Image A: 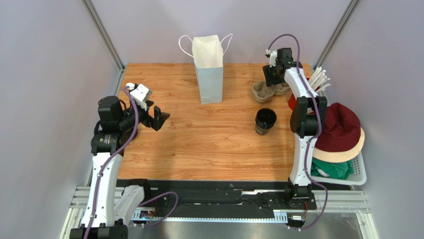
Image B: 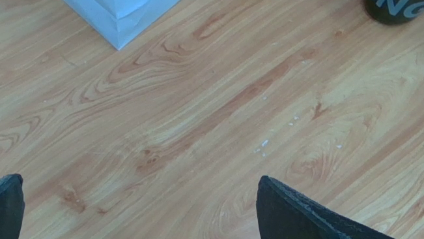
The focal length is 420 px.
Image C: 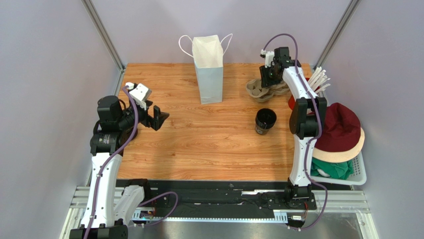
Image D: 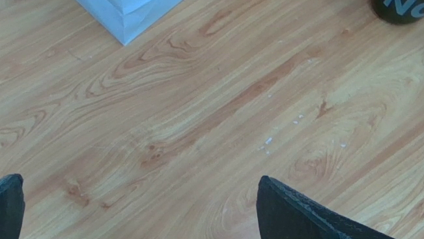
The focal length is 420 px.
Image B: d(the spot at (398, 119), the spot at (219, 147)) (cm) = 20.2
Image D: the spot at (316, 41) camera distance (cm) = 53.2
